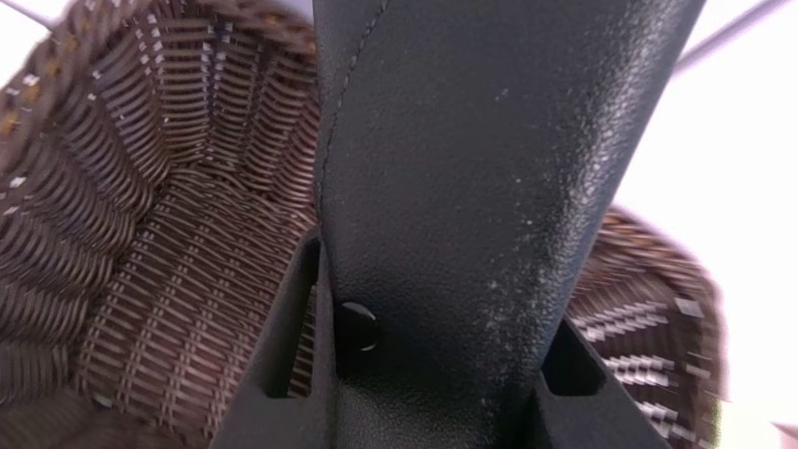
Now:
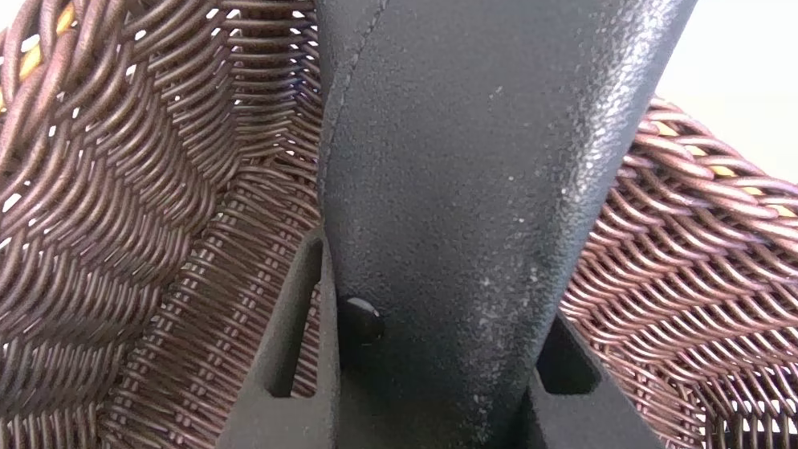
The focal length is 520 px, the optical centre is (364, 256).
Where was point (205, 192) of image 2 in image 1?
[145, 188]
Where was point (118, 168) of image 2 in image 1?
[82, 164]
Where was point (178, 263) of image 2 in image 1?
[127, 240]
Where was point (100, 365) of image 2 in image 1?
[70, 314]
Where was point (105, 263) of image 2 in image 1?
[74, 234]
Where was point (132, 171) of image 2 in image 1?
[92, 167]
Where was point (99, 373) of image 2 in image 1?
[70, 321]
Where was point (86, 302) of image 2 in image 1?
[60, 262]
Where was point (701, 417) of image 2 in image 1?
hidden
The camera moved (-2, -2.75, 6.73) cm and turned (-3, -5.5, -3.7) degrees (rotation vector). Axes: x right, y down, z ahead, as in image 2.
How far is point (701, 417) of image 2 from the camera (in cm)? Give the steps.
In image 1: hidden, so can't triangulate
Depth ≈ 23.7 cm
